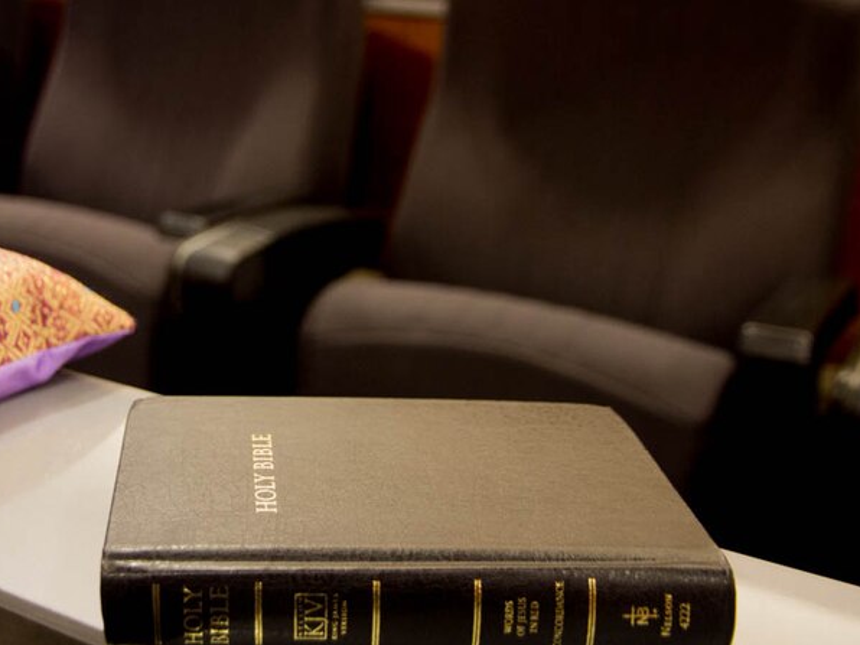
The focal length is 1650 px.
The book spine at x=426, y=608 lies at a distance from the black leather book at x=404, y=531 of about 1.3 inches.
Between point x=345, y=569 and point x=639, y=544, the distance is 4.6 inches.
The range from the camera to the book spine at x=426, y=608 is 24.9 inches.
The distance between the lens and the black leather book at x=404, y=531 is 25.6 inches.
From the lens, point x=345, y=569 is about 24.9 inches away.
